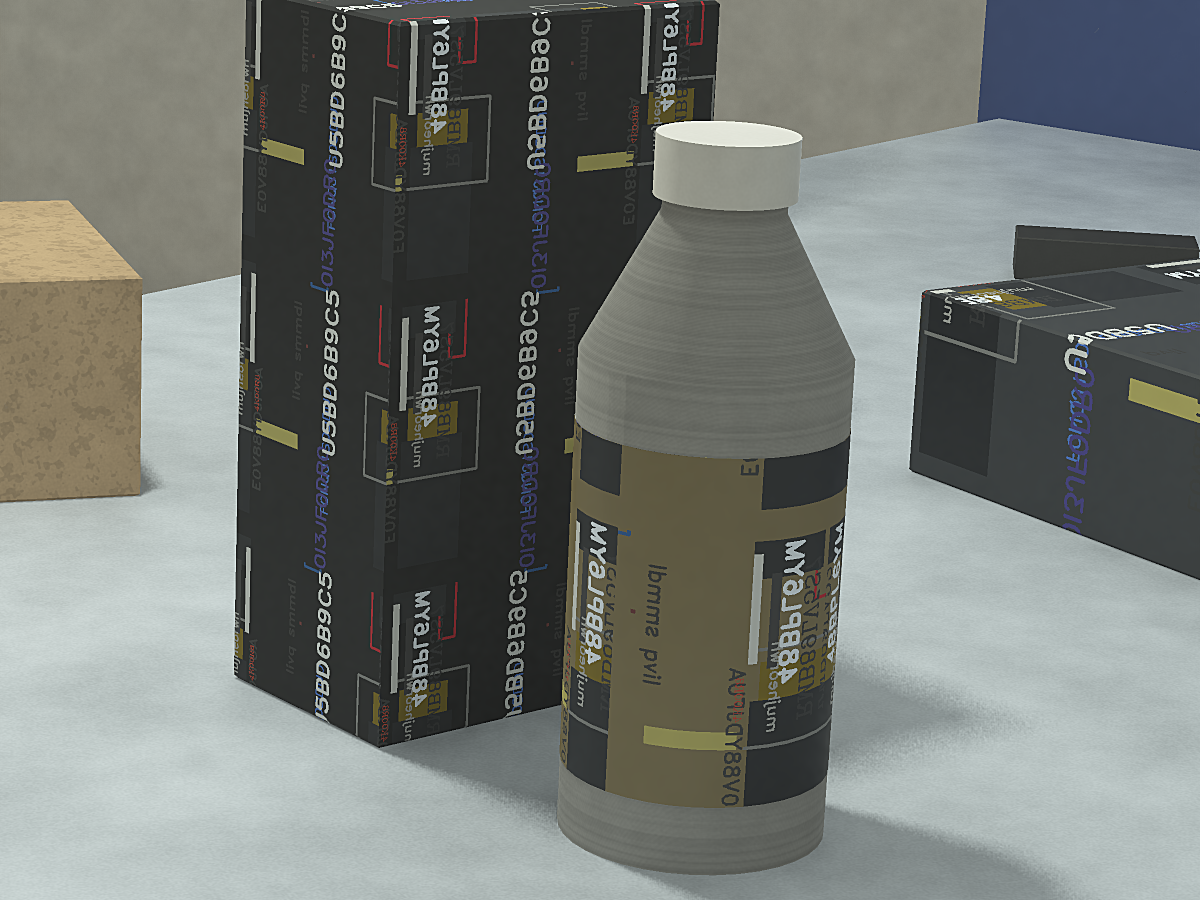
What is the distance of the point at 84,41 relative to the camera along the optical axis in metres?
4.90

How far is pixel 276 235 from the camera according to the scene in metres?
0.77

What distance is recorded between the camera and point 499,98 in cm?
74.4

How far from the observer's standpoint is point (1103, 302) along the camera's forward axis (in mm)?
994

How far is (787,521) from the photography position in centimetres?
68.6

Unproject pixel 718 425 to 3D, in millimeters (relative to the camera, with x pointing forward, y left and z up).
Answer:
(676, -24, 5)

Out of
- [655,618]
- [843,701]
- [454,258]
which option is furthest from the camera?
[843,701]

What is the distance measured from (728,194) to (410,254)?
9.0 centimetres

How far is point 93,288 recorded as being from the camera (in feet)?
3.06

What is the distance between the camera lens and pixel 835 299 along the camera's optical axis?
1240 mm

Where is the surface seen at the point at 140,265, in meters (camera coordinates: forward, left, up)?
(4.965, 0.676, 0.271)

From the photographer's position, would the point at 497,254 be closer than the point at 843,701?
Yes

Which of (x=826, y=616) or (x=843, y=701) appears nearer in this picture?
(x=826, y=616)

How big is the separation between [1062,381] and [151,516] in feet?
0.85

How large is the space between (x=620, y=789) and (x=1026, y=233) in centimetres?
63.0

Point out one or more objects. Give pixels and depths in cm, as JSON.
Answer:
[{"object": "bottle", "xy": [707, 525], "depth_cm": 68.2}]

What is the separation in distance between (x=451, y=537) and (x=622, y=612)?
0.269ft

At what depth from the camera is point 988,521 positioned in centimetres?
96.7
